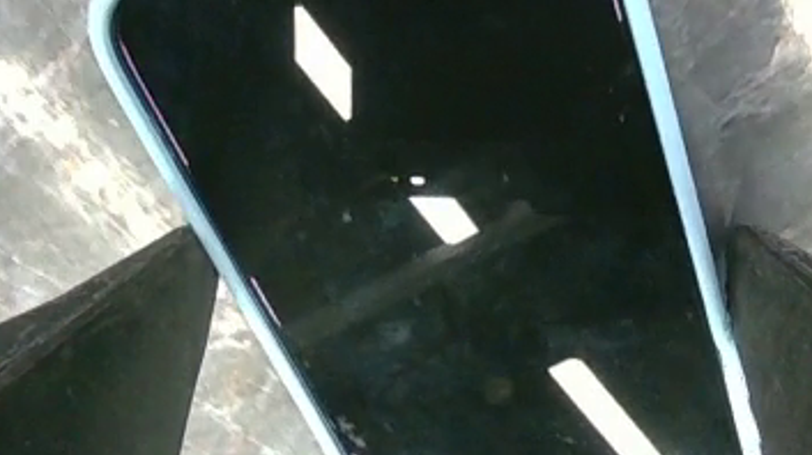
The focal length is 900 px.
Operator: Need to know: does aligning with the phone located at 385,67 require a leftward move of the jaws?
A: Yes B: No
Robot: A
